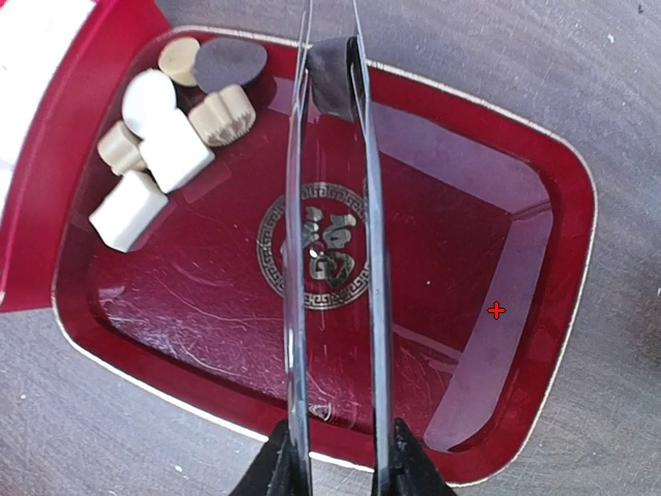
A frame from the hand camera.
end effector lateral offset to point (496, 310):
right: 73 mm
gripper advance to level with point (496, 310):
64 mm
